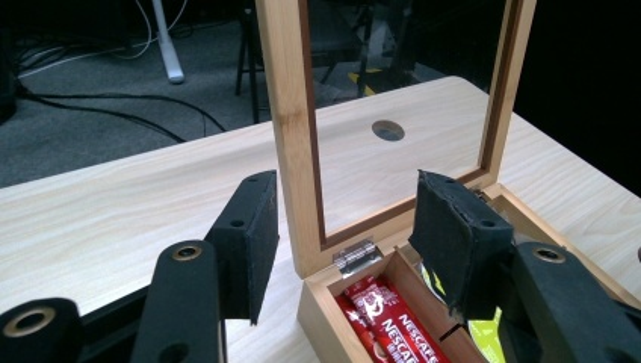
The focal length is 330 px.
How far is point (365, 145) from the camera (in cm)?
23.2
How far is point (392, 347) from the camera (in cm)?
23.0
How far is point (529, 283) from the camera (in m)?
0.062
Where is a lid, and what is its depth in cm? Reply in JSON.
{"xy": [408, 83], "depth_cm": 23.4}
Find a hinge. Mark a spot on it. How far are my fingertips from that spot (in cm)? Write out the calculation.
Where the fingertips would meet: at (348, 203), depth ≈ 11.4 cm
Hinge: at (362, 253), depth ≈ 25.7 cm
Forward = object depth - fingertip depth = 25.7 - 11.4 = 14.3 cm
Right of the fingertips ≈ 2.3 cm
Down from the fingertips ≈ 4.9 cm
Distance = √(forward² + right² + down²) = √(14.3² + 2.3² + 4.9²) = 15.3 cm
